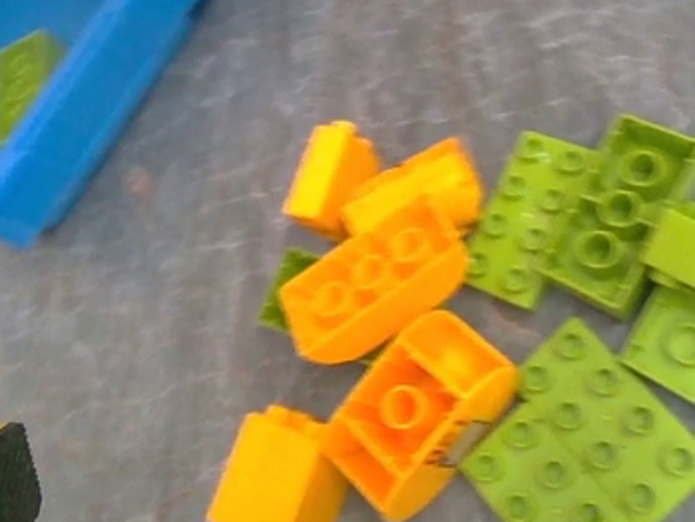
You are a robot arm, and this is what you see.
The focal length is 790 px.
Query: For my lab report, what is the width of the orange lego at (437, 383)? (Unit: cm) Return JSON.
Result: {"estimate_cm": 3.8}
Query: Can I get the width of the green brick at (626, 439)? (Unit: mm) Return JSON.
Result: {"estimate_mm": 32}
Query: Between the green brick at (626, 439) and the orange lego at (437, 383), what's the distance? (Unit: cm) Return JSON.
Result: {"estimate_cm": 6.2}
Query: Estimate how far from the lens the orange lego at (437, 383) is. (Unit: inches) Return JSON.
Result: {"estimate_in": 9.8}
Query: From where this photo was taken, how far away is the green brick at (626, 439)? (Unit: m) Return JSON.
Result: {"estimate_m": 0.246}
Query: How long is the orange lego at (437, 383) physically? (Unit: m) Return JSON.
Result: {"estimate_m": 0.063}
